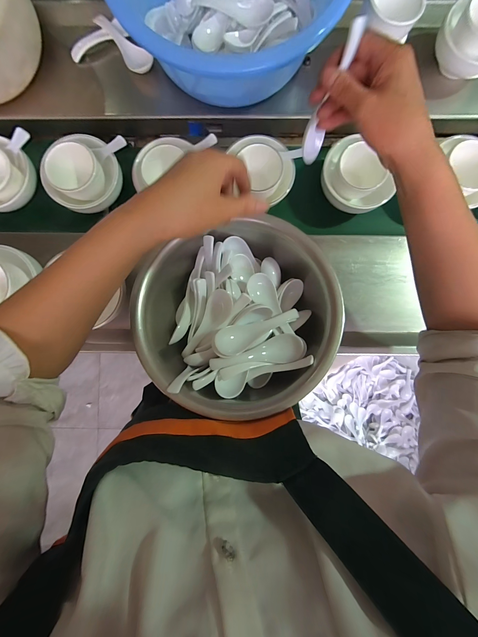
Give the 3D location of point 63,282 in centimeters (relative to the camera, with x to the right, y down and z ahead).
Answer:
(-13.9, -2.9, 19.1)

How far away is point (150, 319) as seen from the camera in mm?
318

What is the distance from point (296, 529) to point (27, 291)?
27.7 cm

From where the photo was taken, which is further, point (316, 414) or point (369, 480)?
point (316, 414)

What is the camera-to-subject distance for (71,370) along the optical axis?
1250mm

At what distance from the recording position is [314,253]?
30.5cm

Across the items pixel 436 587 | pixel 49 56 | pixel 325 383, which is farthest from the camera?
pixel 325 383

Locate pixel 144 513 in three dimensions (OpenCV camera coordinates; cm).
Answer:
(-6.7, 13.7, 17.0)

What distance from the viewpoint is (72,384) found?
125.8 centimetres

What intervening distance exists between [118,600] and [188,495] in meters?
0.069

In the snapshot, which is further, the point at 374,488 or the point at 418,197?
the point at 418,197

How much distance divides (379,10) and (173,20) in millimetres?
300

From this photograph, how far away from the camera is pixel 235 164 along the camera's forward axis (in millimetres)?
223

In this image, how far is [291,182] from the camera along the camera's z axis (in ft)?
1.263

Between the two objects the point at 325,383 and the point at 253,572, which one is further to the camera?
the point at 325,383

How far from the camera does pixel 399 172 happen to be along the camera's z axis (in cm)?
23.2

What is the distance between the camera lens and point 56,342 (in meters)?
0.205

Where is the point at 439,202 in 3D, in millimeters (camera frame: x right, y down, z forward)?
(185, -107, 223)

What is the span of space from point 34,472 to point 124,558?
0.101 meters

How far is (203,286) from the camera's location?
325 mm

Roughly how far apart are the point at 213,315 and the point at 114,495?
0.678 ft

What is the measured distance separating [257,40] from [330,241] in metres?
0.304

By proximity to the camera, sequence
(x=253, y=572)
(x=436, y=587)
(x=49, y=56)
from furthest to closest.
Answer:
(x=49, y=56)
(x=253, y=572)
(x=436, y=587)
